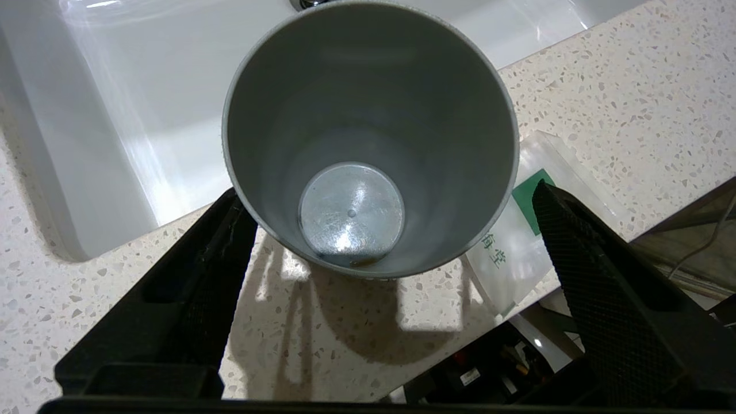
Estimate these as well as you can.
Range to the surface at (502, 348)?
Answer: About 812 millimetres.
Is the camera more than 90 millimetres away from the surface at (88, 248)? (Y/N)
Answer: Y.
Give the range difference of the surface at (640, 114) relative to the surface at (421, 67).
Answer: About 111 millimetres.
